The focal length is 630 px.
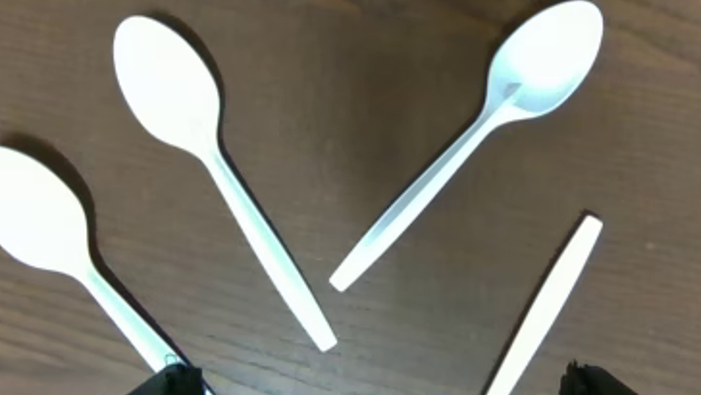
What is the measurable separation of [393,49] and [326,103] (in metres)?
0.04

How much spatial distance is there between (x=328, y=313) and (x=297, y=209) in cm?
4.8

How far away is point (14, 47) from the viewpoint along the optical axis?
29.3 centimetres

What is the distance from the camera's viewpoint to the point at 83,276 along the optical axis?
0.28m

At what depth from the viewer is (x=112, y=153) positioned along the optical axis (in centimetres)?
28.8

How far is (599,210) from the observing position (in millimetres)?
278

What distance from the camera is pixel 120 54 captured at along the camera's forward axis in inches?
10.89

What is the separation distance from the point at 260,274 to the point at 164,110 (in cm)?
8.4

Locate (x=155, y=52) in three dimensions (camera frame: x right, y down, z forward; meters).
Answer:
(-0.086, -0.064, 0.276)

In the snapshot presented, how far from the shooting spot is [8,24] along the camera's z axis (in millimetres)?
294

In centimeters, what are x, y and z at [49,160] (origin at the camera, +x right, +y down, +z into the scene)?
(-13.6, -1.7, 28.8)

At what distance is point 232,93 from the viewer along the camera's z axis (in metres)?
0.29

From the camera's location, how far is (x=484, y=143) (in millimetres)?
283

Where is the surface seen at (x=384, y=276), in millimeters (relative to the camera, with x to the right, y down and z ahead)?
(15, 35, 279)

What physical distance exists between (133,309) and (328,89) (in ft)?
0.43

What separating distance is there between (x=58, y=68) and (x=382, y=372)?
20.2 cm

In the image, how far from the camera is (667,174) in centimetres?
27.9

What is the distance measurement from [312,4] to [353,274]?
126 mm
